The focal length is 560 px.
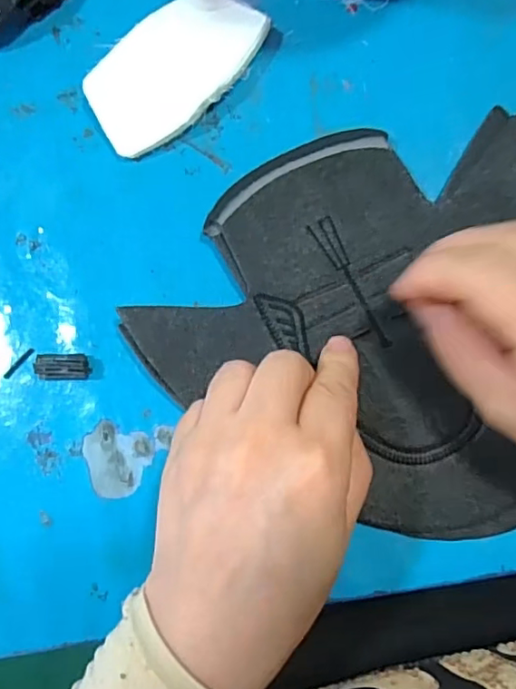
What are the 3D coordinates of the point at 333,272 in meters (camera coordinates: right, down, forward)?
(0.036, -0.034, 0.272)

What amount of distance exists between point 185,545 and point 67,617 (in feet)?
0.334

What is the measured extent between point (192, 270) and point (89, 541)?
0.142m

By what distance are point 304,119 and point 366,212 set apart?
0.198ft

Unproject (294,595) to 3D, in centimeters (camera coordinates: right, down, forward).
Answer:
(1.3, 8.8, 19.5)

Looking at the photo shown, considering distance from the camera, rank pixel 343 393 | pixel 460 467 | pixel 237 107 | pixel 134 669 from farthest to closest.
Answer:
pixel 237 107
pixel 460 467
pixel 343 393
pixel 134 669

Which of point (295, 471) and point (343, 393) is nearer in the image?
point (295, 471)

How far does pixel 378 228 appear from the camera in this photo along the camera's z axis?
271 mm

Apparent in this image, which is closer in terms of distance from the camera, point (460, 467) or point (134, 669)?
point (134, 669)

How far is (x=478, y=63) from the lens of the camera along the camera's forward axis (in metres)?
0.290

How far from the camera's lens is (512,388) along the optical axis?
0.210 m

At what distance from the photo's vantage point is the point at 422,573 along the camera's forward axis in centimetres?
26.4

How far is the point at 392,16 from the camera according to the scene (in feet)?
0.957

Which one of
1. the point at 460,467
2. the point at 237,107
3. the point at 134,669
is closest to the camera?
the point at 134,669

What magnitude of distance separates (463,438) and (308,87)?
187mm

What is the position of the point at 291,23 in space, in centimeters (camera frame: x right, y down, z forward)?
(1.7, -16.4, 29.2)

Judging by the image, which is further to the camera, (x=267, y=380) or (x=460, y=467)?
(x=460, y=467)

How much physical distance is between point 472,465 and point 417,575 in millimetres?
57

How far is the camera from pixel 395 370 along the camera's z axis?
0.875 ft

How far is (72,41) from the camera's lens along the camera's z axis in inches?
11.57

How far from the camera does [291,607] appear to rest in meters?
0.196

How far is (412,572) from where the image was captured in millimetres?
264

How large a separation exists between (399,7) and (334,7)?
0.033m
